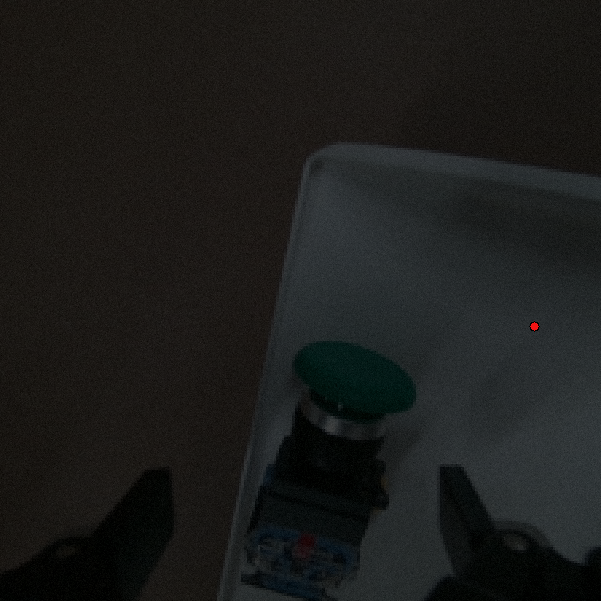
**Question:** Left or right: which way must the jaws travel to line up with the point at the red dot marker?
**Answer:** Right.

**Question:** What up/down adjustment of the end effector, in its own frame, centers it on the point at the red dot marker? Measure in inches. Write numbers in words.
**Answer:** Up two inches.

